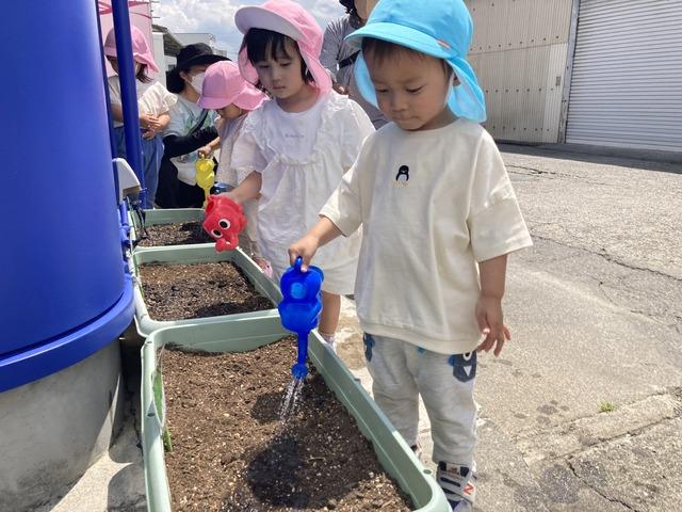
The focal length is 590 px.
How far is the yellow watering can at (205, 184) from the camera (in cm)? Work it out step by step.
Endpoints: (205, 156), (205, 207)
Real size: about 28.6 cm
Size in the image = 207 - 156 = 51 px
Distance = focal length * real size / size in the image = 590 * 28.6 / 51 = 330.9 cm
